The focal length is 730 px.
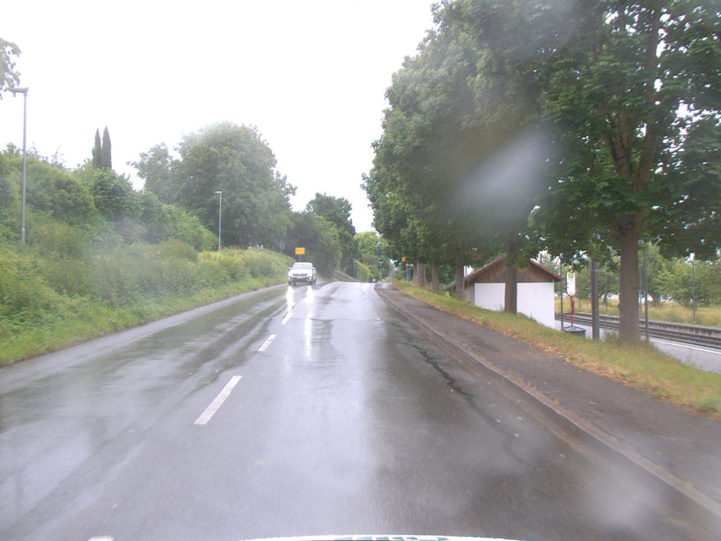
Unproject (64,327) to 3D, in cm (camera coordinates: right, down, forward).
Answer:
(-552, 102, 1350)

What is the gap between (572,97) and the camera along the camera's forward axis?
12620 millimetres

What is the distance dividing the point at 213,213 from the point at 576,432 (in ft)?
224

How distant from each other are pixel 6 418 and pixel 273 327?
20.7 ft

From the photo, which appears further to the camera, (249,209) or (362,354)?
(249,209)

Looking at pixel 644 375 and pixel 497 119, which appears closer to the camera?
pixel 644 375

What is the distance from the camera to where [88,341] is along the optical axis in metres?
13.8

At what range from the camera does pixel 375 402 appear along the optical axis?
8.17 m

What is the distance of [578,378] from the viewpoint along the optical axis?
9.47 meters

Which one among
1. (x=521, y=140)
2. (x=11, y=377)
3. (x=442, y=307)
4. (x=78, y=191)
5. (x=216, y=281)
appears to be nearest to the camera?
(x=11, y=377)

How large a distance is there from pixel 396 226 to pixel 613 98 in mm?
29482

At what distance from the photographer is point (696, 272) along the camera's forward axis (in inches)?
2343

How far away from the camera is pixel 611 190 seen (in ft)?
42.0

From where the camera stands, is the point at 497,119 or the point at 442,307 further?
the point at 442,307

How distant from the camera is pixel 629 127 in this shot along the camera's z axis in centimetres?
1475

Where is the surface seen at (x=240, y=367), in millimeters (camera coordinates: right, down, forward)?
(-1784, 1372, 10794)

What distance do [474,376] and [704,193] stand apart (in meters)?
5.27

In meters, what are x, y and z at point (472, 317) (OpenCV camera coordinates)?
(3.11, 1.25, 20.31)

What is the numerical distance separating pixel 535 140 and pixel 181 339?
17333mm

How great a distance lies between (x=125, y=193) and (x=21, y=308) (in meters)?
31.9

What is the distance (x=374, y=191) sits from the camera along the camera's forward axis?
5151 cm

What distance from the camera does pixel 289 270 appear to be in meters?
64.3

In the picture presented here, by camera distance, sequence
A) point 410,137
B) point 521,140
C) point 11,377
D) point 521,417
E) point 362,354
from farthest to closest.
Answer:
point 410,137 → point 521,140 → point 362,354 → point 11,377 → point 521,417
